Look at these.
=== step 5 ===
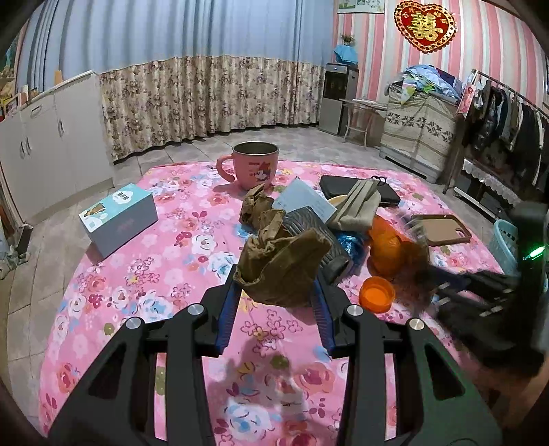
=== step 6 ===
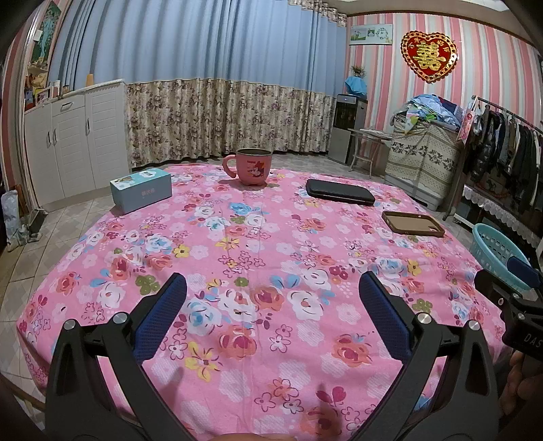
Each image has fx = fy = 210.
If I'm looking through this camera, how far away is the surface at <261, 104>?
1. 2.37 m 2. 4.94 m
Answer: 1.
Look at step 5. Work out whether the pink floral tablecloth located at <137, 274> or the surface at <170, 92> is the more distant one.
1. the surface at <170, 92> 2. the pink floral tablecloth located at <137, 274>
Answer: 1.
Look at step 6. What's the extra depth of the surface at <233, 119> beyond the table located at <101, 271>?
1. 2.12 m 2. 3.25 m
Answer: 1.
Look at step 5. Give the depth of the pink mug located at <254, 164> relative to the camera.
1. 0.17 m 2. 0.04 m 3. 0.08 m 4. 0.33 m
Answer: 4.
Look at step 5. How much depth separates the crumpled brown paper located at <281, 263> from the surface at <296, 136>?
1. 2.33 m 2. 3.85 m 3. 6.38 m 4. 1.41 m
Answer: 1.
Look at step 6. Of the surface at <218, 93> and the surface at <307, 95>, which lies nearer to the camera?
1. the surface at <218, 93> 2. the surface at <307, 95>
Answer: 1.
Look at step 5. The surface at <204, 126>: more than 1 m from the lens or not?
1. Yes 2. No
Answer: 1.
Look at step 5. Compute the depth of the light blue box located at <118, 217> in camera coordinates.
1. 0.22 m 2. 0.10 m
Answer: 1.
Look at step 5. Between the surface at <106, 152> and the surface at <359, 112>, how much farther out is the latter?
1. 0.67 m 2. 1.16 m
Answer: 2.
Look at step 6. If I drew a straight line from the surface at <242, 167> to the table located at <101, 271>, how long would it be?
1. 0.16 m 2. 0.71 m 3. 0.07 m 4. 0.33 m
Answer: 4.
